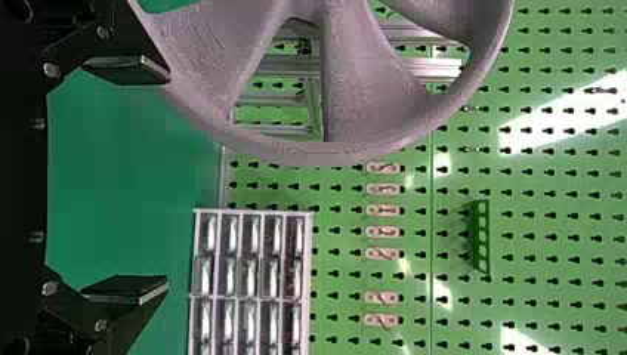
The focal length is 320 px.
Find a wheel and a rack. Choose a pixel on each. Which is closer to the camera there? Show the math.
Wheel: at (348, 79), depth ≈ 23.3 cm
Rack: at (250, 296), depth ≈ 58.5 cm
Depths: 23.3 < 58.5
Answer: wheel
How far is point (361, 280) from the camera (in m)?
0.734
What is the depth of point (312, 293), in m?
0.746
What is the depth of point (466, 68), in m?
0.229
